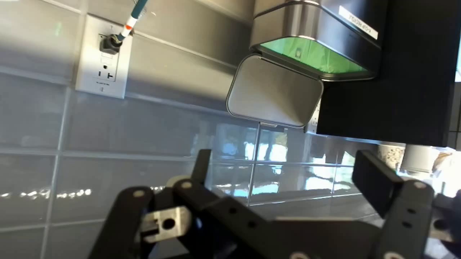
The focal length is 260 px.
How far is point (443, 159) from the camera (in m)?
1.306
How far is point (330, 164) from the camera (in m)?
0.902
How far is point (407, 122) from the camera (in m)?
0.454
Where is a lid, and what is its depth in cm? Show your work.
Position in the image: (274, 95)
Edges: (262, 122), (285, 66)
Size in the image = sqrt((285 - 262)**2 + (122 - 66)**2) = 61 px
Actual size ~ 11.5 cm
Distance from the camera = focal length * actual size / size in the image = 260 * 11.5 / 61 = 49.0 cm
